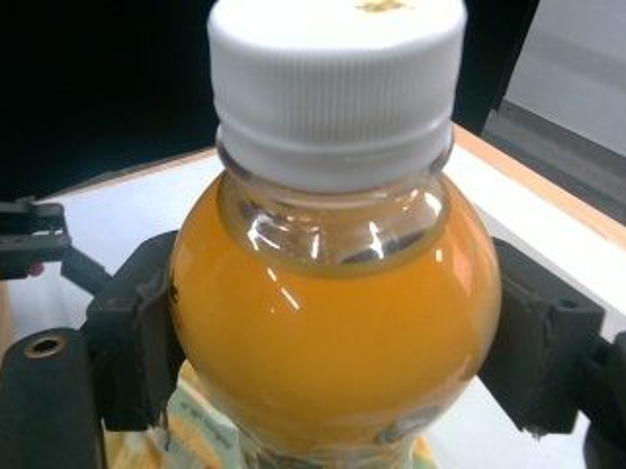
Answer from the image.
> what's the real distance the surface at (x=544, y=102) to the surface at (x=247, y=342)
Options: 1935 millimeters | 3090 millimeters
1935 millimeters
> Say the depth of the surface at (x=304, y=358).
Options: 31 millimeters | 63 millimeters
63 millimeters
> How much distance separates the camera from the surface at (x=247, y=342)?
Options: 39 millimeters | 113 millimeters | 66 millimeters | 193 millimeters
66 millimeters
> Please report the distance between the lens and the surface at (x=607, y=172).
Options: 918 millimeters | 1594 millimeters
1594 millimeters
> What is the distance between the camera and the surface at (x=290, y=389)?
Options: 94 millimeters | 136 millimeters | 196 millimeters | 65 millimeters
65 millimeters
